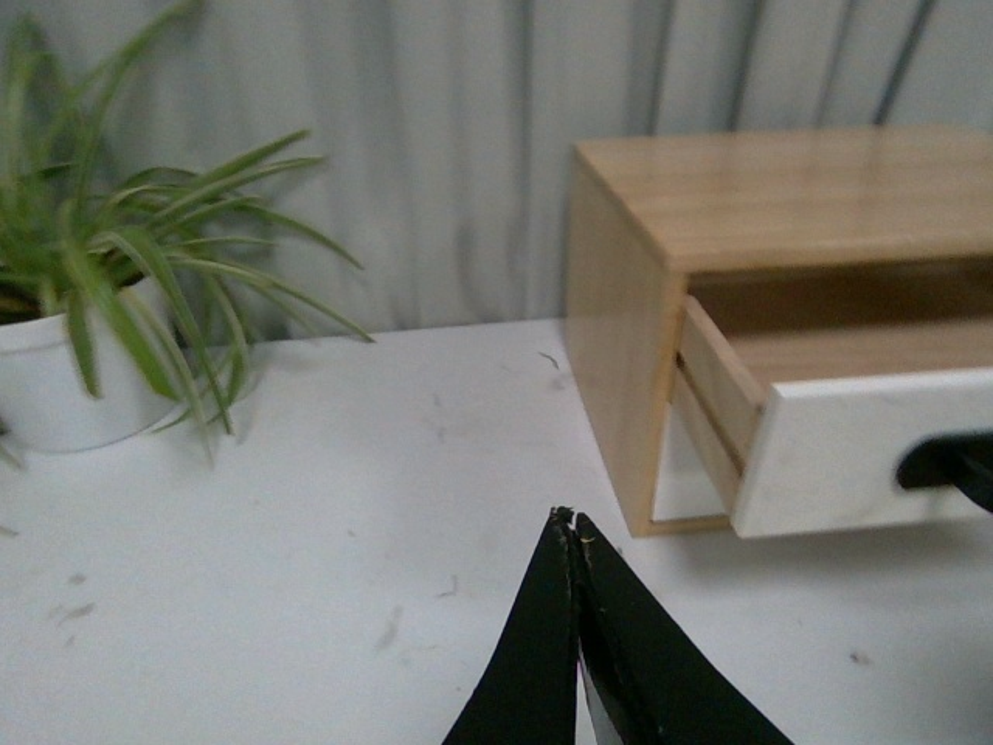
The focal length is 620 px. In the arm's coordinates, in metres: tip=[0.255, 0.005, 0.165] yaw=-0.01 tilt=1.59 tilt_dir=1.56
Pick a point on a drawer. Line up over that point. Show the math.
Drawer: at (764, 399)
Going straight down, the gripper lands: below the image
Error right in the image ≈ 0.101 m
Error up in the image ≈ 0.135 m
Image right, in the arm's axes = (cos(yaw), sin(yaw)) = (cos(-0.01), sin(-0.01)) = (1.000, -0.010)
Image up, in the arm's axes = (-sin(yaw), cos(yaw)) = (0.010, 1.000)
Move = error right × image right + error up × image up = 0.101 × (1.000, -0.010) + 0.135 × (0.010, 1.000) = (0.102, 0.134) m
New position = tip + move = (0.255, 0.005) + (0.102, 0.134) = (0.357, 0.139) m
Distance to move = √(0.102² + 0.134²) = 0.168 m
Already lined up (within 0.02 m)? 0.168 ≥ 0.02, so no
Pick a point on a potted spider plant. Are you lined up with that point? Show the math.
Potted spider plant: at (104, 280)
Going straight down, the gripper lands: below the image
Error right in the image ≈ -0.276 m
Error up in the image ≈ 0.325 m
Image right, in the arm's axes = (cos(yaw), sin(yaw)) = (cos(-0.01), sin(-0.01)) = (1.000, -0.010)
Image up, in the arm's axes = (-sin(yaw), cos(yaw)) = (0.010, 1.000)
Move = error right × image right + error up × image up = -0.276 × (1.000, -0.010) + 0.325 × (0.010, 1.000) = (-0.273, 0.328) m
New position = tip + move = (0.255, 0.005) + (-0.273, 0.328) = (-0.018, 0.333) m
Distance to move = √((-0.273)² + 0.328²) = 0.427 m
Lined up (within 0.02 m)? 0.427 ≥ 0.02, so no
